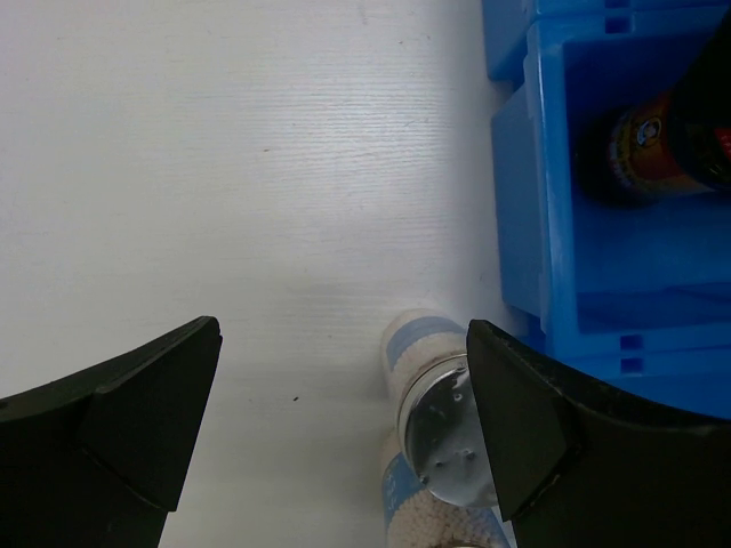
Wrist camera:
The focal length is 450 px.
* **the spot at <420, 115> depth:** 31 cm
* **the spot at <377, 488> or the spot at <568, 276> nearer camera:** the spot at <568, 276>
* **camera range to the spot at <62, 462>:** 7 cm
